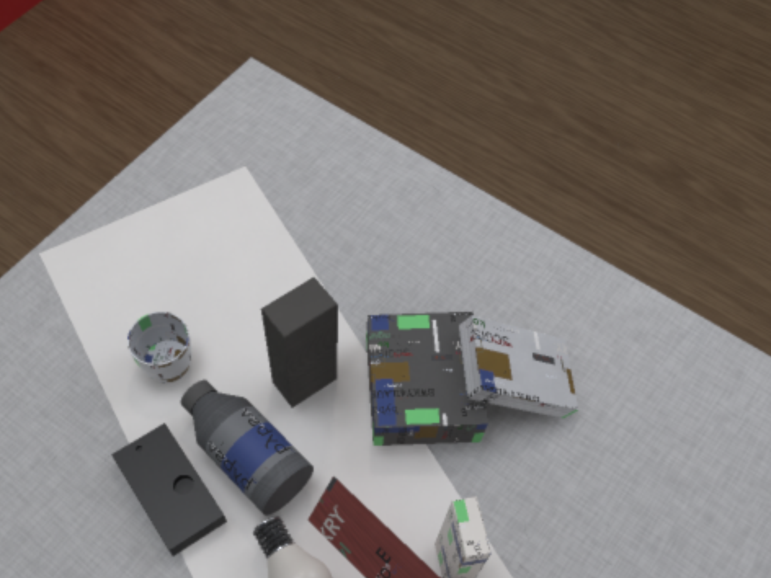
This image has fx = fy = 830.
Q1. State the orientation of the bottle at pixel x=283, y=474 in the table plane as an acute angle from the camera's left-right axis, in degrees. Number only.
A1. 45

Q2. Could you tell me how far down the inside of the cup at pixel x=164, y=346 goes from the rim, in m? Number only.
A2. 0.041

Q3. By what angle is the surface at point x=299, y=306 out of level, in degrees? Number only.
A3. 0

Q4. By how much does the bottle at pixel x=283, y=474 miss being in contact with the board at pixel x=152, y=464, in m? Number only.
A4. 0.013

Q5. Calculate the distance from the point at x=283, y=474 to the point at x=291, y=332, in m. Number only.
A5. 0.111

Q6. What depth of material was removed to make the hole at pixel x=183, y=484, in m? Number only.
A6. 0.009

